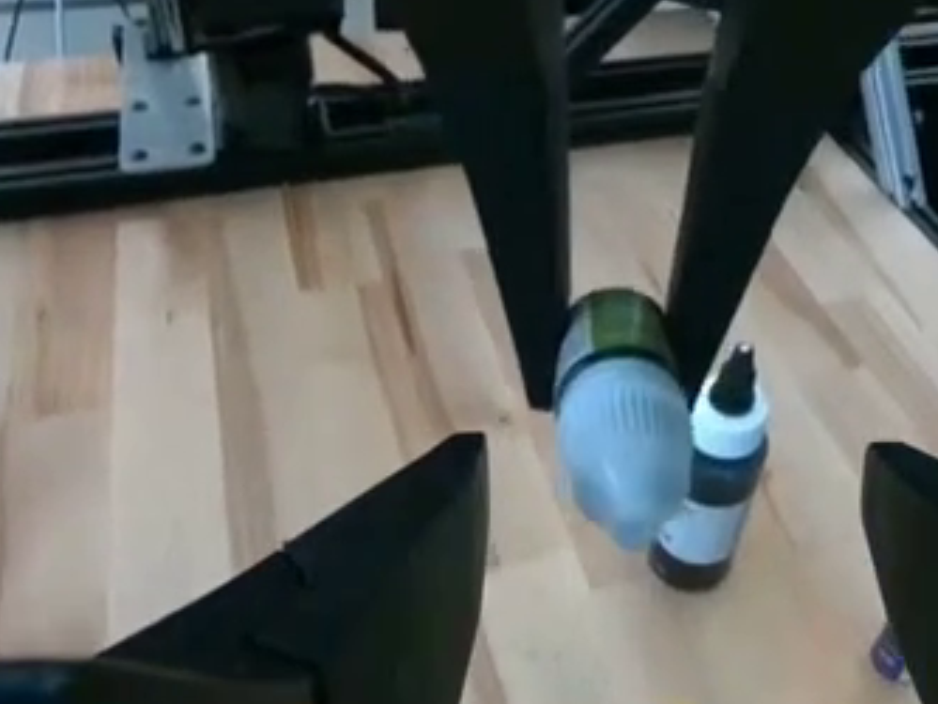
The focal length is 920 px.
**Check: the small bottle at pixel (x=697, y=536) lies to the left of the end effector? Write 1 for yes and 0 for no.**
0

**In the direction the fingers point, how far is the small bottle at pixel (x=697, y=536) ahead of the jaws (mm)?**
191 millimetres

